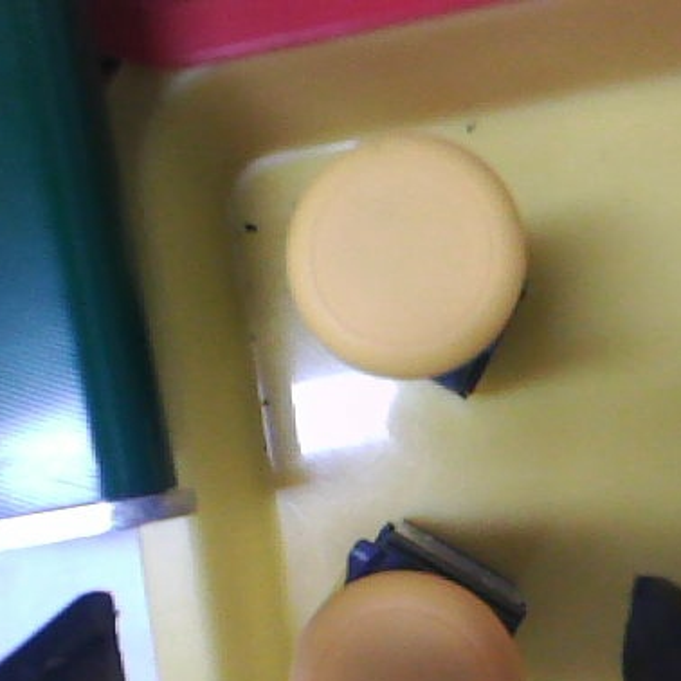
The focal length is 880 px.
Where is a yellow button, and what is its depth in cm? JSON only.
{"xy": [404, 242], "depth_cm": 14.5}
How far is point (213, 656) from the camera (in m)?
0.196
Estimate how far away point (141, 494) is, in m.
0.159
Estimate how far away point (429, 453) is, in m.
0.220
